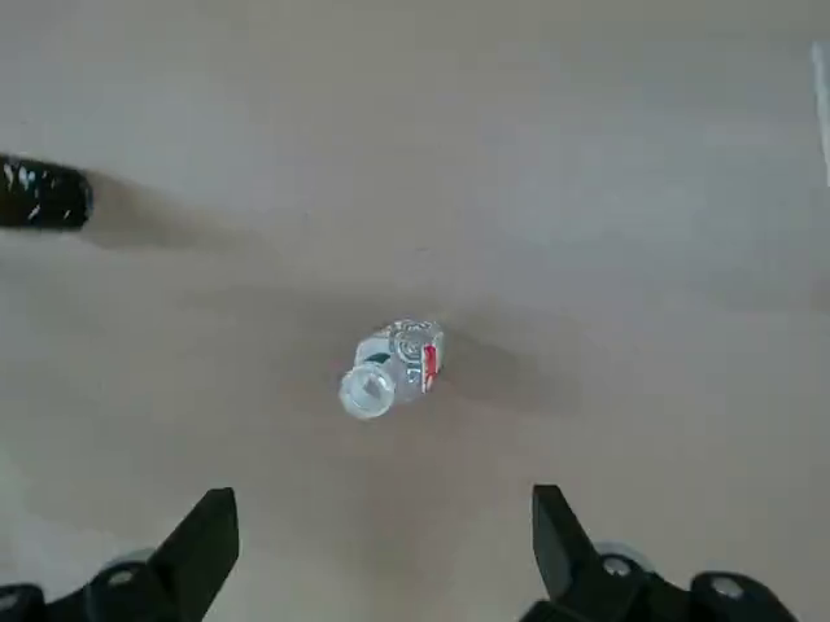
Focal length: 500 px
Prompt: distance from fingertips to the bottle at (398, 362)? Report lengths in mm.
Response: 234

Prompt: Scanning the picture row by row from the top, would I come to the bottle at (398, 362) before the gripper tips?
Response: yes

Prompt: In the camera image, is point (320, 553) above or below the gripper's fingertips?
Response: below

